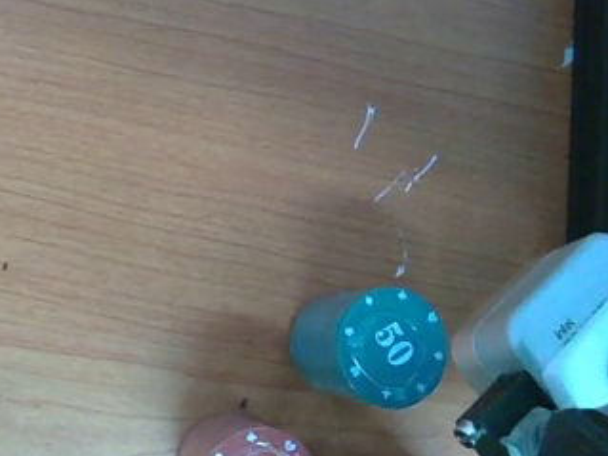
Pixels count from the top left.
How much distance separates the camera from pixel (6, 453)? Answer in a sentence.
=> The camera is 27.0 cm from pixel (6, 453).
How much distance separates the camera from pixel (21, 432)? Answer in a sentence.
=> The camera is 27.1 cm from pixel (21, 432).
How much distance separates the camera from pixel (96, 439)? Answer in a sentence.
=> The camera is 27.8 cm from pixel (96, 439).
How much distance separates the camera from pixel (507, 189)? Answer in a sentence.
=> The camera is 32.2 cm from pixel (507, 189).
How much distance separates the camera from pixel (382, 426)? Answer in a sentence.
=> The camera is 30.5 cm from pixel (382, 426).
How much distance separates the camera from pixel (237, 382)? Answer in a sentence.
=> The camera is 29.2 cm from pixel (237, 382).
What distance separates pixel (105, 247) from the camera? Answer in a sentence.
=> I'd say 28.2 cm.
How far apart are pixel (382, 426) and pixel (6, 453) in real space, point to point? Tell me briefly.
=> Looks like 14.5 cm.
